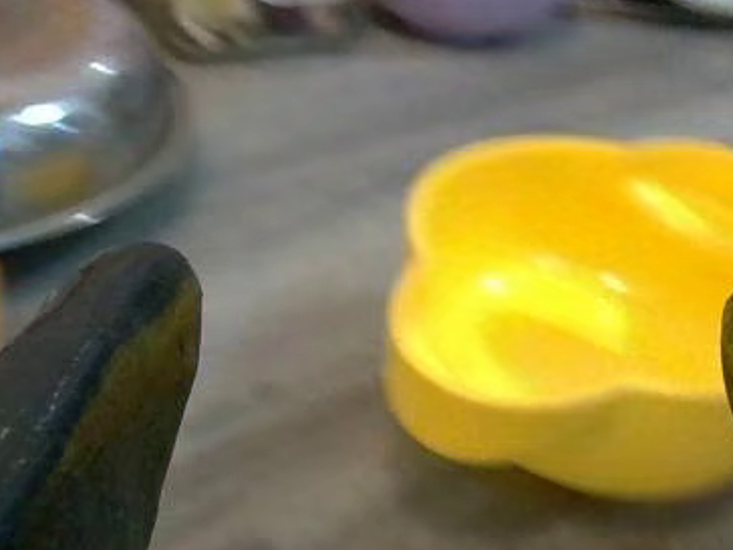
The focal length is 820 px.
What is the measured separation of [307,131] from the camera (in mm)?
354

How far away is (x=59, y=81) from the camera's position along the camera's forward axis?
0.839 ft

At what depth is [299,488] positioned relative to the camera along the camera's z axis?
203 mm

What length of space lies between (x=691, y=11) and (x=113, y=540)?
56.3 cm

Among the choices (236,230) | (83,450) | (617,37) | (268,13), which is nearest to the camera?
(83,450)

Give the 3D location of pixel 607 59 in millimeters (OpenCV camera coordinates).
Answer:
(139, -124, 458)

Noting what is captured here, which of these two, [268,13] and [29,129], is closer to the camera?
[29,129]

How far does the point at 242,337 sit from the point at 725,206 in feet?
0.481

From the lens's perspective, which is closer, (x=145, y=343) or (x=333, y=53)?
(x=145, y=343)

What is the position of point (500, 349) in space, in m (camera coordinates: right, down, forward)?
(0.038, 0.021, 0.229)

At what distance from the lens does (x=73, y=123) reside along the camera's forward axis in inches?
9.95

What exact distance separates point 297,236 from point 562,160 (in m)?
0.099

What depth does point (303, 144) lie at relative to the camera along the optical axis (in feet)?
1.133

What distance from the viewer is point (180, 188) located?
308 mm

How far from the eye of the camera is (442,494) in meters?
0.205

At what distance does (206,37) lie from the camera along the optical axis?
0.401m

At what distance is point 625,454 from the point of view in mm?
169

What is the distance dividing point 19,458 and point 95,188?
0.678ft

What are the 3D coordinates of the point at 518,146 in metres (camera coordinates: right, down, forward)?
(0.045, -0.038, 0.235)

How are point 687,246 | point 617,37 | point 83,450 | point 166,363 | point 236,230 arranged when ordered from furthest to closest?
point 617,37, point 236,230, point 687,246, point 166,363, point 83,450

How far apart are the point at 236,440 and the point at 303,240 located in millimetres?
92

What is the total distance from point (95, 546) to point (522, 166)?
7.24 inches

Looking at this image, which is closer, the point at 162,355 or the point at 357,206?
the point at 162,355
